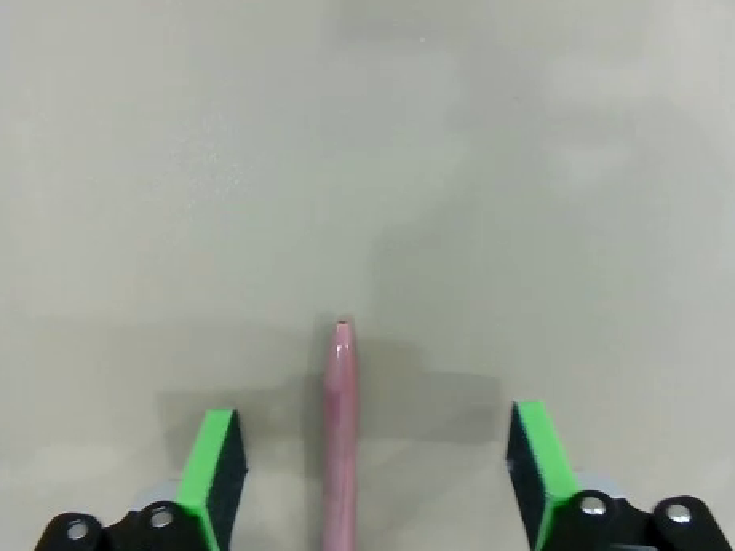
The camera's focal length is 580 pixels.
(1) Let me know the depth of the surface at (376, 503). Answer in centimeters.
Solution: 17
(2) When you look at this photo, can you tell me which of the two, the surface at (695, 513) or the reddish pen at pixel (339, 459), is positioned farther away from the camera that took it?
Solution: reddish pen at pixel (339, 459)
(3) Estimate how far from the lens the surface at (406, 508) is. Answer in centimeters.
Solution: 17
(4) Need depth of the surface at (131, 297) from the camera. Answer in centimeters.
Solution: 14
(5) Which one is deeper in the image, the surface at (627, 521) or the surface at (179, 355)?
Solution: surface at (179, 355)
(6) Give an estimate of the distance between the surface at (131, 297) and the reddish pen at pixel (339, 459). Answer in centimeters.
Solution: 7
